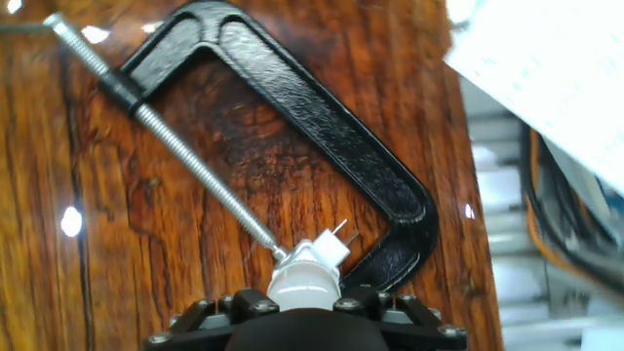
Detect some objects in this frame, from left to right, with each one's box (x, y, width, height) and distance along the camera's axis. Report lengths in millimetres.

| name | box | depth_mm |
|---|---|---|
| black metal C-clamp | [46, 1, 392, 290] | 373 |
| white paper sheet | [445, 0, 179, 196] | 303 |

